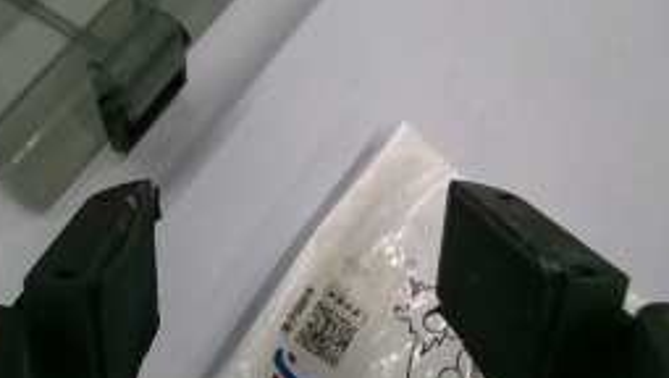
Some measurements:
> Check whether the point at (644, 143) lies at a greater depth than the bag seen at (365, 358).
Yes.
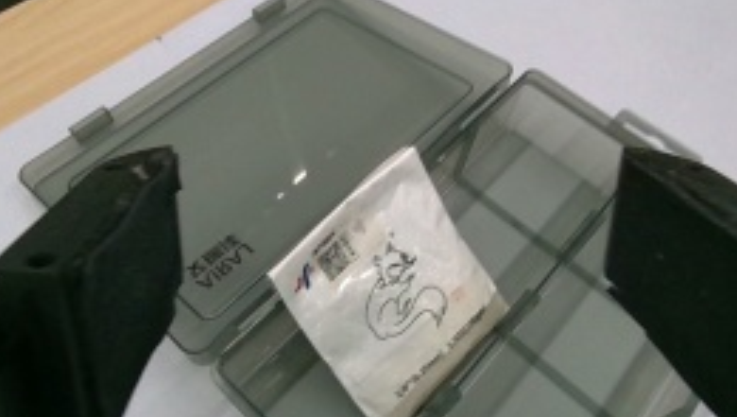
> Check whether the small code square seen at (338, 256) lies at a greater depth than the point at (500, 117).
No.
